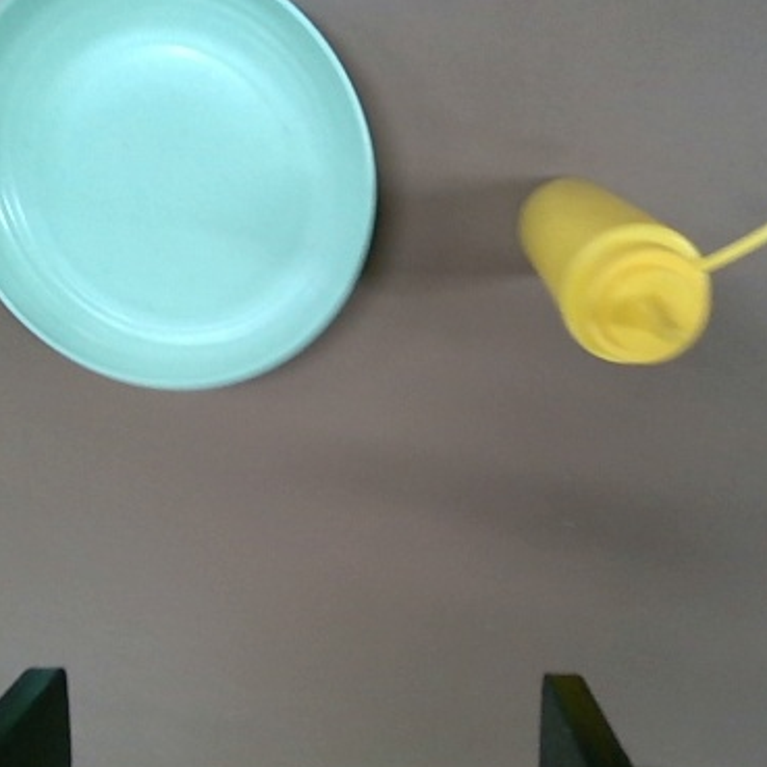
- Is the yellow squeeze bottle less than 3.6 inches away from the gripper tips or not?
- no
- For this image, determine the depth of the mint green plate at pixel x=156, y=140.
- roughly 15.0 inches
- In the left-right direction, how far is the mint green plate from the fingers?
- left: 3.4 inches
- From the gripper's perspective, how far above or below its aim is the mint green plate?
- up: 6.2 inches
